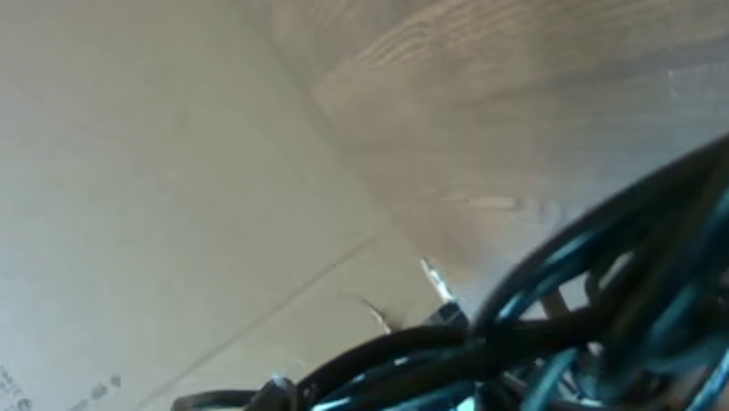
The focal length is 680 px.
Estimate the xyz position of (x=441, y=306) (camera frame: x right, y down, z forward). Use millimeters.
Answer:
(113, 145, 986)

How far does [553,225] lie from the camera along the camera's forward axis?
48.9cm

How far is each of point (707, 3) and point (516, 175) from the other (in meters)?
0.259

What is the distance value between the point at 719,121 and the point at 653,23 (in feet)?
0.160

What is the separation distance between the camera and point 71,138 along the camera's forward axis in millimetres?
891

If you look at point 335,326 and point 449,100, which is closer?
point 449,100

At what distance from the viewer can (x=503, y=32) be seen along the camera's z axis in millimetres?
372

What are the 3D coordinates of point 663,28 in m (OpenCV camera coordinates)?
(0.121, -0.072, 0.262)

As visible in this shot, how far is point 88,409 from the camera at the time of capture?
89.9 centimetres

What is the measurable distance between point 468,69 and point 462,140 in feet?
0.348

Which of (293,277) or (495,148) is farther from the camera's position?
(293,277)

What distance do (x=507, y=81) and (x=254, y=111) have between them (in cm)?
58.1

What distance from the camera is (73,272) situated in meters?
0.894

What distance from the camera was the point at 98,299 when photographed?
89.9 cm

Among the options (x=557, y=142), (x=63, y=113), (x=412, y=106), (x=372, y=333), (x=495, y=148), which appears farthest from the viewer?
(x=372, y=333)

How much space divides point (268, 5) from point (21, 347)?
1.753 ft

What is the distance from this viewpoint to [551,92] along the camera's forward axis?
371 millimetres

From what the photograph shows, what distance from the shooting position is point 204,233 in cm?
92.2

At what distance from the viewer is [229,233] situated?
0.927m

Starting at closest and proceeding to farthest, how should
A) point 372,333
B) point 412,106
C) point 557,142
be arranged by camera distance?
point 557,142
point 412,106
point 372,333

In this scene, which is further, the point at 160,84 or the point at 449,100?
the point at 160,84

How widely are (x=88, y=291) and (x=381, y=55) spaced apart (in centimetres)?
54.7

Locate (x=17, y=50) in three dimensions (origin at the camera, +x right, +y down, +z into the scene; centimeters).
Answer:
(-44.5, -20.0, 87.5)
